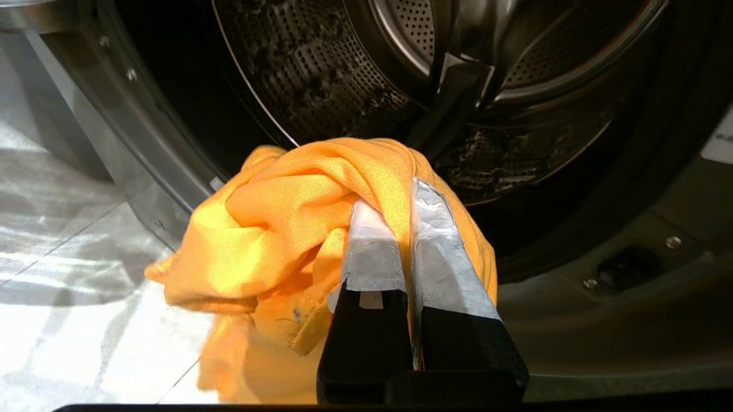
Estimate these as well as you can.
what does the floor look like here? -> it's a pale, shiny tiled floor with light reflecting off it.
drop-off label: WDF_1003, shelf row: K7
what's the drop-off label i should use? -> WDF_1003
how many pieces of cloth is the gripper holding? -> just one
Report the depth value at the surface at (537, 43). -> approximately 24.0 inches
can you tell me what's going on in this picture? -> a gripper with silvery tape on its fingers is holding a bunched-up orange cloth in front of an open washer or dryer.
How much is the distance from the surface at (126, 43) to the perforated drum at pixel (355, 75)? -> approximately 14.0 inches
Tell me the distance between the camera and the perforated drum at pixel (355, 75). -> approximately 24.7 inches
